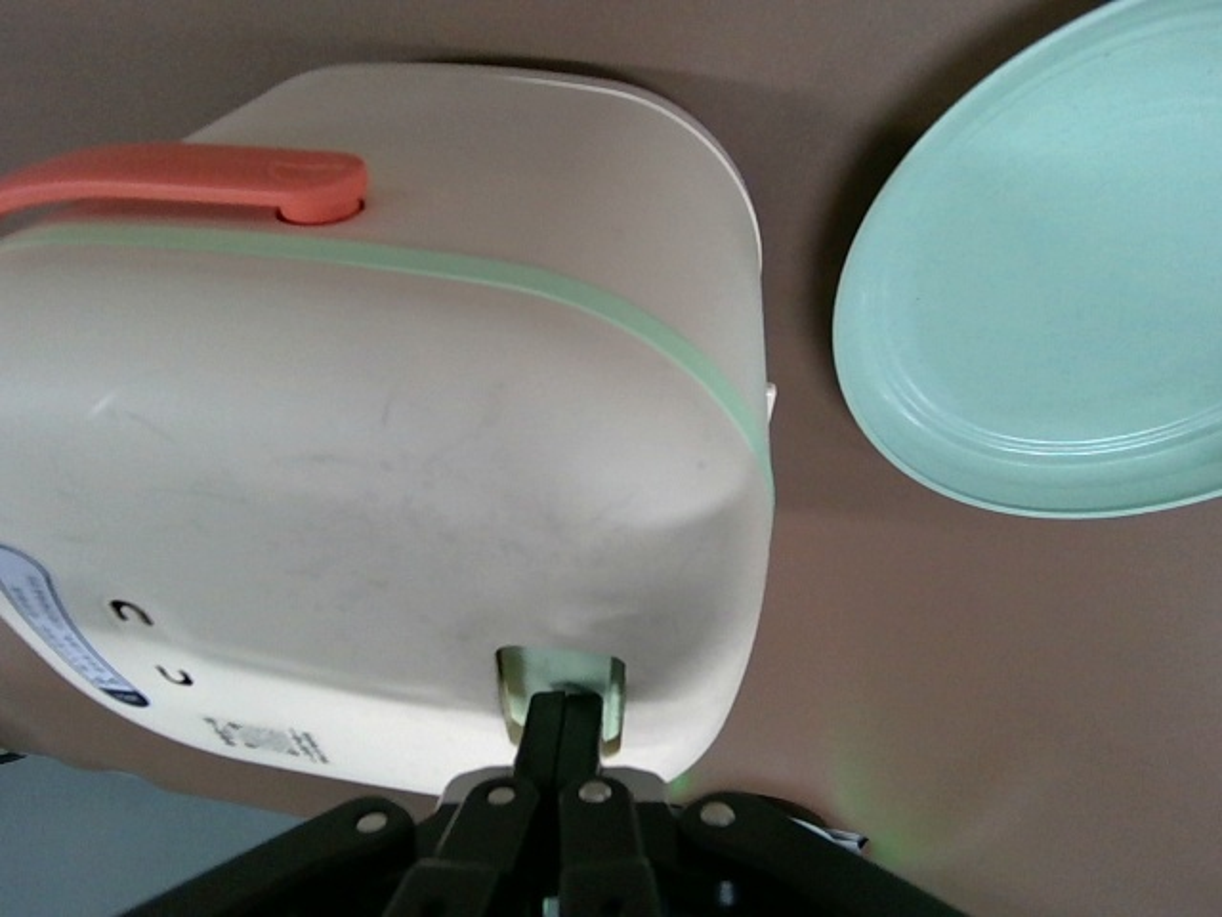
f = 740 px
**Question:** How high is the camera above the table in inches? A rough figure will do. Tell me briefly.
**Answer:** The camera is at 10 inches.

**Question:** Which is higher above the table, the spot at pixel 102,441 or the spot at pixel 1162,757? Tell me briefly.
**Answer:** The spot at pixel 102,441 is higher.

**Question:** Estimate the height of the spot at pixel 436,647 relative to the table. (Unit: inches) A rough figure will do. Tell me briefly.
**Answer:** It's 7 inches up.

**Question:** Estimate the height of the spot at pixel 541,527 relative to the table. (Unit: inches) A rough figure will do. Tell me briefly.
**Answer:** It's 7 inches up.

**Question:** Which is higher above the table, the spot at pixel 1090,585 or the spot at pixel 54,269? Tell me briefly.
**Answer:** The spot at pixel 54,269 is higher.

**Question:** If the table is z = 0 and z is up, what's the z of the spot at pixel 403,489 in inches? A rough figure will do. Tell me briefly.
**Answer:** It's 7 inches up.

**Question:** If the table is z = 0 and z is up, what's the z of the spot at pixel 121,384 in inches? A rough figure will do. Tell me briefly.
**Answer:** Its height is 7 inches.

